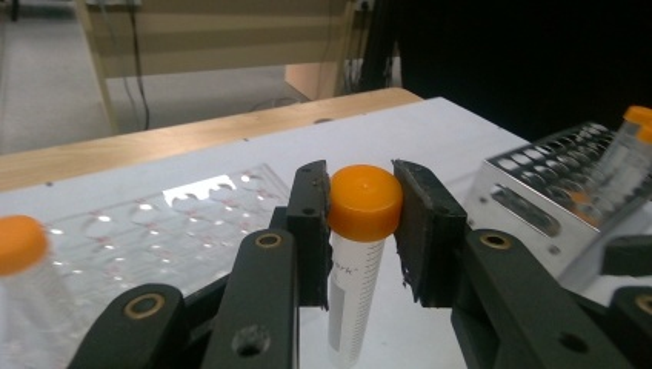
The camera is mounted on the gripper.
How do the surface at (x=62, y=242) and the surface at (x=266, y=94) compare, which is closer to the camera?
the surface at (x=62, y=242)

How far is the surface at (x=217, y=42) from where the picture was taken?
4.7 feet

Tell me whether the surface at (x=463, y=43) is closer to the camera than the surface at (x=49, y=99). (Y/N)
Y

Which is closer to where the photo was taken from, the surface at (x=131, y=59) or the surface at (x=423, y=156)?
the surface at (x=423, y=156)

